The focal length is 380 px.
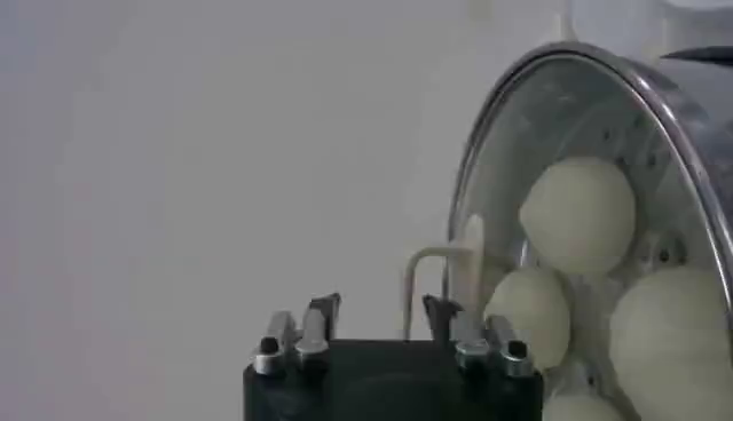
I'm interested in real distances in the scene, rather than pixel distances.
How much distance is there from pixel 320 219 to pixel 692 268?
43.7 centimetres

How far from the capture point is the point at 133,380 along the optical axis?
0.565m

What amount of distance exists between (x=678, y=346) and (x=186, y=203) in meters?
0.560

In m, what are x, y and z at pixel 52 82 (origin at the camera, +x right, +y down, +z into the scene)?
(-0.443, -0.182, 0.533)

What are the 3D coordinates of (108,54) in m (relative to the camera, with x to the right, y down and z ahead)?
(-0.364, -0.223, 0.533)

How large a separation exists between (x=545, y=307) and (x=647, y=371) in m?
0.132

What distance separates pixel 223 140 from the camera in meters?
0.544

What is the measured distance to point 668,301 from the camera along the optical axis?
0.145m

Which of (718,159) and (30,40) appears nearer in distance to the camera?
(718,159)

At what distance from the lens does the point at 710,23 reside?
33.1 centimetres

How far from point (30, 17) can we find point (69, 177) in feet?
0.737

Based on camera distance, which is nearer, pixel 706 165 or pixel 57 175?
pixel 706 165

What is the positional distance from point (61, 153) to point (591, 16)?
760mm

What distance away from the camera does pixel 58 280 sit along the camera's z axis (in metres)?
0.554

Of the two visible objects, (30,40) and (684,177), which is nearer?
(684,177)

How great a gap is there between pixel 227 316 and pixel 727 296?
0.569m

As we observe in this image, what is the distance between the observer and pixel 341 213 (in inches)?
21.70

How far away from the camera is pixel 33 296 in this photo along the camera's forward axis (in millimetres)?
555

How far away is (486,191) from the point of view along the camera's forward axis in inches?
12.48

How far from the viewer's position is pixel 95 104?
1.765 feet

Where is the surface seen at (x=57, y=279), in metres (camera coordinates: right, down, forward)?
(-0.452, 0.102, 0.554)
